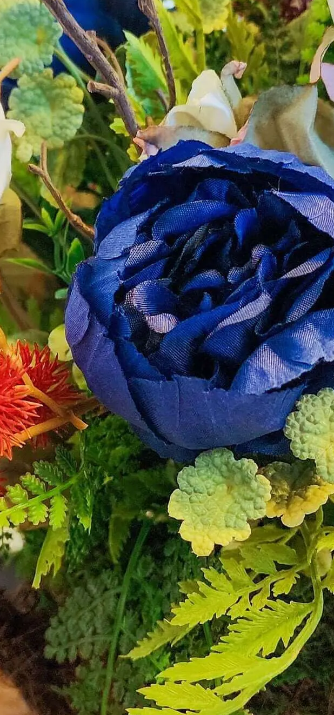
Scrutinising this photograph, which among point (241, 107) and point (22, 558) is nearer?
point (241, 107)

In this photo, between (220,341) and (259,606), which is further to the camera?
(259,606)

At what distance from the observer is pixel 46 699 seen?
46 cm

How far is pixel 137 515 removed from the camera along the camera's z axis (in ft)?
1.20

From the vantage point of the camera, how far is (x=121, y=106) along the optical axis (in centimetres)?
30

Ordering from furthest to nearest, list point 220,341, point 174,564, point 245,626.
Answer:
point 174,564 → point 245,626 → point 220,341

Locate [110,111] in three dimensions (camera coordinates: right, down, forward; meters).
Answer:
(-0.02, -0.10, 0.42)

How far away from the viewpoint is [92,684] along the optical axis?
413 millimetres

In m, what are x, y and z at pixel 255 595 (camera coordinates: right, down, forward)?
(0.03, 0.07, 0.32)

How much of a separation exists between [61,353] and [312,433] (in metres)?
0.10

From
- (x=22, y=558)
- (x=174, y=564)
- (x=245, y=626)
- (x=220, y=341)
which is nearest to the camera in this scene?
(x=220, y=341)

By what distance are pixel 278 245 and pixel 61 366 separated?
0.09 meters

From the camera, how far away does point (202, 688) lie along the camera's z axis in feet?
1.01

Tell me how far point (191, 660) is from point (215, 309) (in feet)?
0.36

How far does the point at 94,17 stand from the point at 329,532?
21cm

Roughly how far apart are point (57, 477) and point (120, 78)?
13cm

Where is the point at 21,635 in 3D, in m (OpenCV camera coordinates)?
(-0.06, 0.12, 0.46)

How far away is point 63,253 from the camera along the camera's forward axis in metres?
0.38

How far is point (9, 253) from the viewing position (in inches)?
15.0

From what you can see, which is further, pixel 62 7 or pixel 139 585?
pixel 139 585

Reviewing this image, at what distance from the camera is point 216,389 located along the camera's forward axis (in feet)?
0.83

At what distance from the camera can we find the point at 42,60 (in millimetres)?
346

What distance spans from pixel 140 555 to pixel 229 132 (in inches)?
6.3
